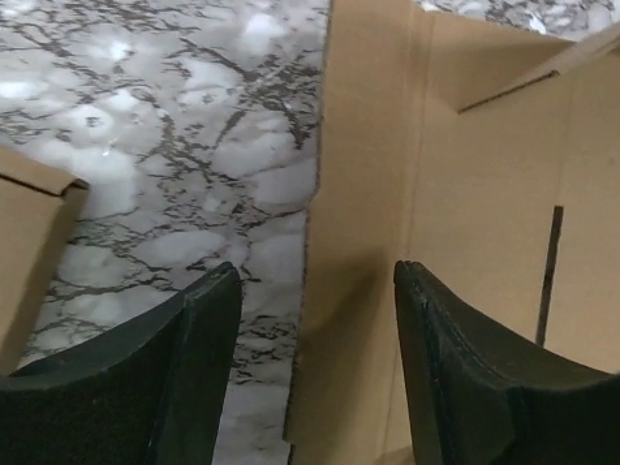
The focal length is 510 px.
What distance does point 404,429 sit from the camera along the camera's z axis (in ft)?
0.604

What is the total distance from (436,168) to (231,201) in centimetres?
7.2

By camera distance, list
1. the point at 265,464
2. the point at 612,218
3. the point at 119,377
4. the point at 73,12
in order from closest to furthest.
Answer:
the point at 119,377 → the point at 73,12 → the point at 265,464 → the point at 612,218

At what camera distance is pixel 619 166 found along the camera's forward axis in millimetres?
192

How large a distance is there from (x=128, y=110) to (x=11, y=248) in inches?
2.17

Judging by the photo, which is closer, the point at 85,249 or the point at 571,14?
the point at 85,249

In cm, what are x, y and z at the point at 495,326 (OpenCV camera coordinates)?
(3.5, 1.7, 9.4)

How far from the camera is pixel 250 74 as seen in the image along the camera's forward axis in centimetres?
16.4

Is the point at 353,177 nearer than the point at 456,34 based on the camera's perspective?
Yes

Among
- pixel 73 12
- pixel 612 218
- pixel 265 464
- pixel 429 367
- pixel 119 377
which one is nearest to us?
pixel 119 377

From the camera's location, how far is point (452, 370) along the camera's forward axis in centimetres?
7.8

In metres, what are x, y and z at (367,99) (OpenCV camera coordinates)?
(0.018, -0.041, 0.155)

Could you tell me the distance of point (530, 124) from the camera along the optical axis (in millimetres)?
184

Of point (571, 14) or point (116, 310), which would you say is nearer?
point (116, 310)

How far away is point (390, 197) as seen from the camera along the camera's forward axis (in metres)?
0.170

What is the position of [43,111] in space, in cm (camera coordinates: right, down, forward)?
(-7.6, -3.5, 14.9)

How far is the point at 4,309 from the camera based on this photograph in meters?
0.120

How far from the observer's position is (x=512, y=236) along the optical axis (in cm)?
18.6

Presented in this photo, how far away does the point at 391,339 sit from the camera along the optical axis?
7.10 inches

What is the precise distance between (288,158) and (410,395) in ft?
0.279

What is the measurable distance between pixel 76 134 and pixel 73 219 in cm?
2.5

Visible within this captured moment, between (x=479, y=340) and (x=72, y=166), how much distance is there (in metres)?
0.124

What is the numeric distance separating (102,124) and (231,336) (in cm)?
7.4
